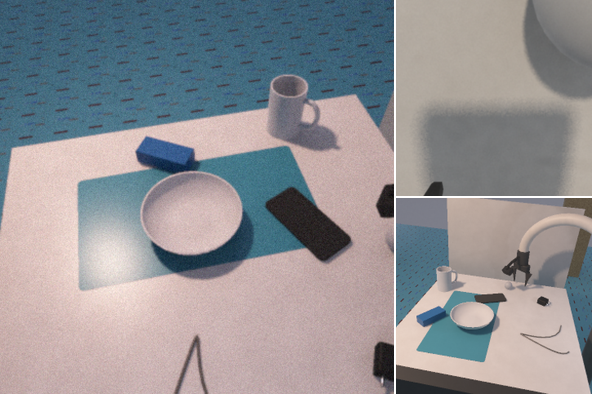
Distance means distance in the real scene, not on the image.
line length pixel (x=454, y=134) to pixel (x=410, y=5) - 0.050 m
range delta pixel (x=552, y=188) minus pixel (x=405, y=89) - 0.020 m
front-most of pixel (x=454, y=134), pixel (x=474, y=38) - pixel (x=474, y=38)
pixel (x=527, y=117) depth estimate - 0.131 m
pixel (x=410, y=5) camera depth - 0.112 m
